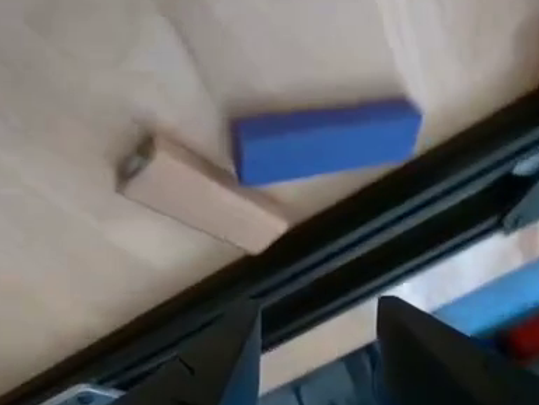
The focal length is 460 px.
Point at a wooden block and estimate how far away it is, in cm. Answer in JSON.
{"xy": [199, 194], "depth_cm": 18.2}
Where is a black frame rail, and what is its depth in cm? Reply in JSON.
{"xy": [409, 212], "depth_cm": 22.7}
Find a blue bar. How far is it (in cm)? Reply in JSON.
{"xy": [325, 138], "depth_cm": 17.7}
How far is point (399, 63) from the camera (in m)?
0.175
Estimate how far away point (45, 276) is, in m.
0.214
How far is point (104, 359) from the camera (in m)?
0.257
